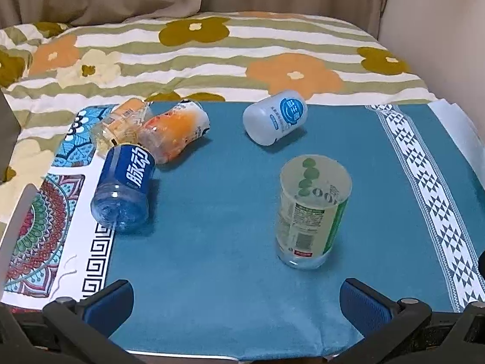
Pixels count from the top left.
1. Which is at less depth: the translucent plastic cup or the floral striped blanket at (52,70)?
Of the two, the translucent plastic cup and the floral striped blanket, the one nearest the camera is the translucent plastic cup.
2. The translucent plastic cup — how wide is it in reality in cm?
The translucent plastic cup has a width of 5.4 cm.
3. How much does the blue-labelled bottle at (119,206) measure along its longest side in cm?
A ruler laid along the blue-labelled bottle at (119,206) would read about 9.9 cm.
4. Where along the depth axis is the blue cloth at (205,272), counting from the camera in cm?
The blue cloth at (205,272) appears at a camera distance of 32.8 cm.
